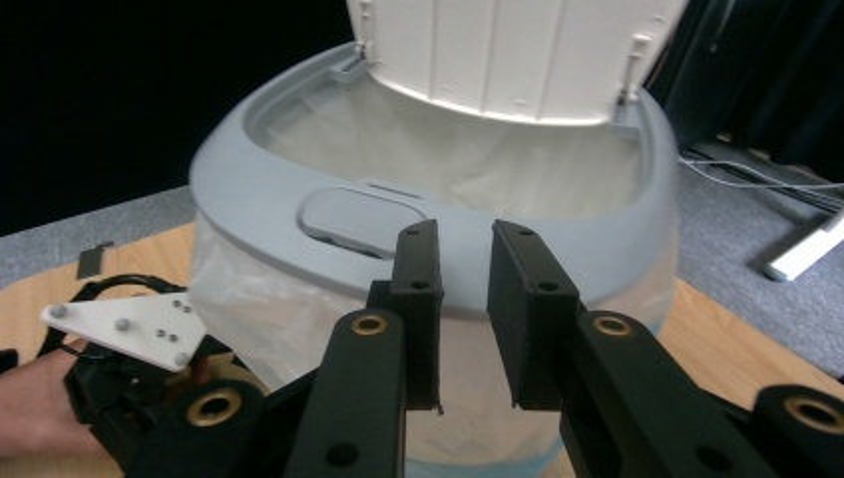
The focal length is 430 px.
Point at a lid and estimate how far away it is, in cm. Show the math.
Pixel: (514, 60)
Edges: (369, 62), (651, 62)
Size in pixels = 651 - 369 = 282 px
True size ~ 15.3 cm
Distance = focal length * true size / size in pixels = 430 * 15.3 / 282 = 23.3 cm
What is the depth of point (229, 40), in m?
1.117
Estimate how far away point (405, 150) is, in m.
0.316
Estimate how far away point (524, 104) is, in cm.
24.3
